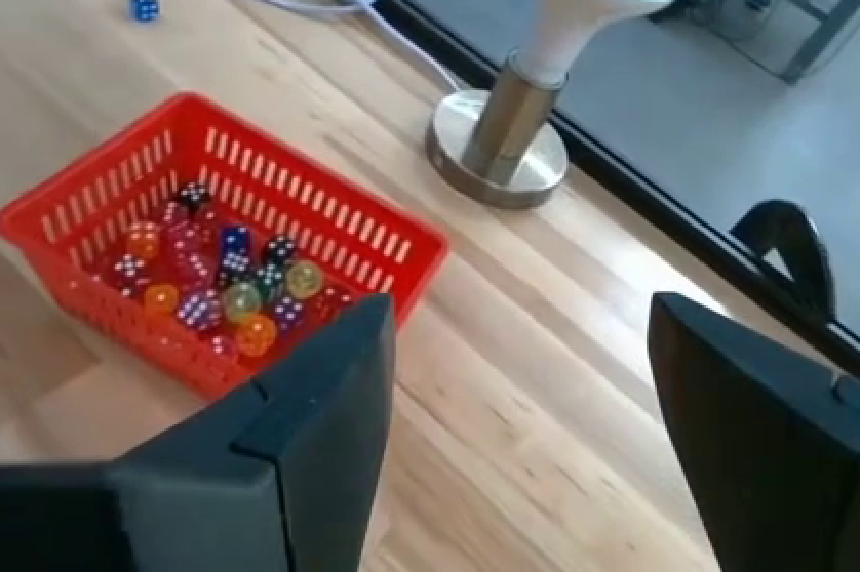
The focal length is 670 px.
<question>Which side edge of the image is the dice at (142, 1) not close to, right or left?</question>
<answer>right</answer>
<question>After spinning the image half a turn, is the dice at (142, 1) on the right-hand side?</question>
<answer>yes</answer>
